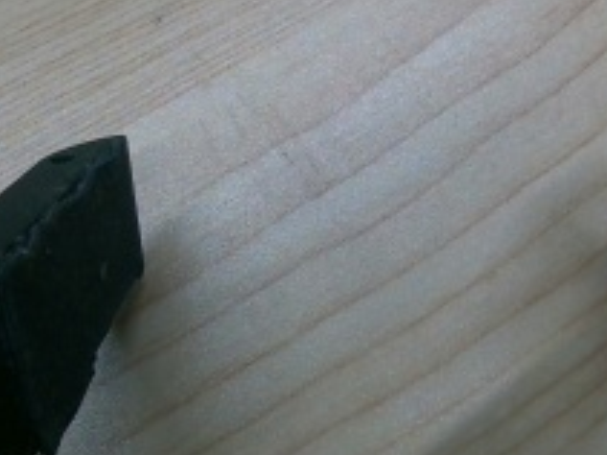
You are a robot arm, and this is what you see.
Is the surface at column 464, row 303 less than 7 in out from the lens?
Yes.
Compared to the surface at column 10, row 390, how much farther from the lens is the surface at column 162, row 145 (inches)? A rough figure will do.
Approx. 2 in.
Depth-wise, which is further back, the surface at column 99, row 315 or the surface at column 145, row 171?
The surface at column 145, row 171.
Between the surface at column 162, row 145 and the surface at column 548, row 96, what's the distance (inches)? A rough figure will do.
Approx. 3 in.
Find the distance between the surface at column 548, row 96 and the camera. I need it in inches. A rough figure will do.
Approx. 5 in.
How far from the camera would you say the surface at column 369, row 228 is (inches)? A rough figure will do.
Approx. 4 in.
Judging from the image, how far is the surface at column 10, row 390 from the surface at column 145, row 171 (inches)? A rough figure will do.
Approx. 2 in.
